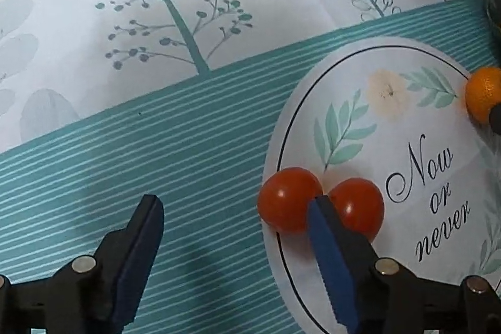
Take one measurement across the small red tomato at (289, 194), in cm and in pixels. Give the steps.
Real span ≈ 2.7 cm
Opposite edges: (274, 228), (302, 168)
Span in pixels = √((302 - 274)² + (228 - 168)²) = 66 px
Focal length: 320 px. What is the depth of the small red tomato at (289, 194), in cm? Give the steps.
Depth = focal length · real span / span in pixels = 320 · 2.7 / 66 = 13.1 cm
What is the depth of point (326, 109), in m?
0.164
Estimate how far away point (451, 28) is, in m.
0.197
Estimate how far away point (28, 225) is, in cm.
13.0
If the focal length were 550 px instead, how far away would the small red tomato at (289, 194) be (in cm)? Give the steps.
Depth = focal length · real span / span in pixels = 550 · 2.7 / 66 = 22.5 cm
